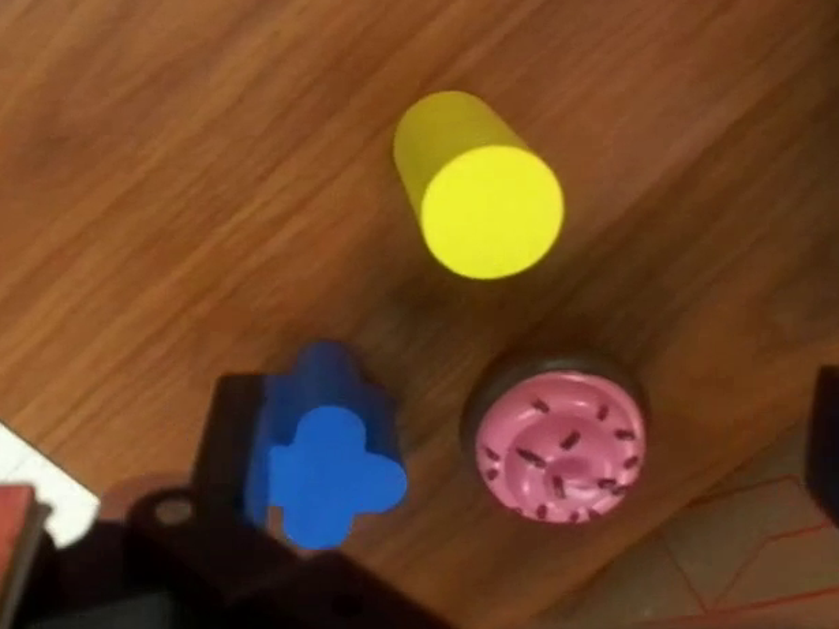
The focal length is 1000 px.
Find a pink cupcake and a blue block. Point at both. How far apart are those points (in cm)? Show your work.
Pink cupcake: pixel (561, 445), depth ≈ 24.7 cm
Blue block: pixel (336, 476), depth ≈ 25.6 cm
Difference across the image ≈ 5.7 cm
Depth difference = 25.6 - 24.7 = 0.9 cm
Distance = √(difference across the image² + depth difference²) = √(5.7² + 0.9²) = 5.8 cm
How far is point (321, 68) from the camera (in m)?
0.260
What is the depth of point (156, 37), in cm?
25.5
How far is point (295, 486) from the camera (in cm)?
25.7
